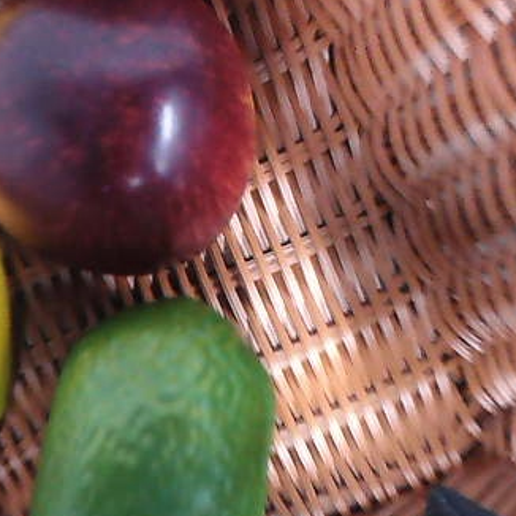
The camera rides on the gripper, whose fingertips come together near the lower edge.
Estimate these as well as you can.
Q: Along the approach vector, what's the offset from the TCP to the basket located at column 390, row 274?
A: About 7.5 cm
Q: which way to nudge the arm for the basket located at column 390, row 274, left or right
A: Right
Q: For the avocado located at column 152, row 481, what's the left/right correction for the gripper?
A: 0.3 cm left
Q: Tell me whether the hand should shift up or down, as the wrist camera sees it, to point at the basket located at column 390, row 274.
A: Up
Q: Advance the TCP 0.7 cm along its approach direction: would it remain short of the avocado located at column 152, row 481? (yes/no)
A: Yes
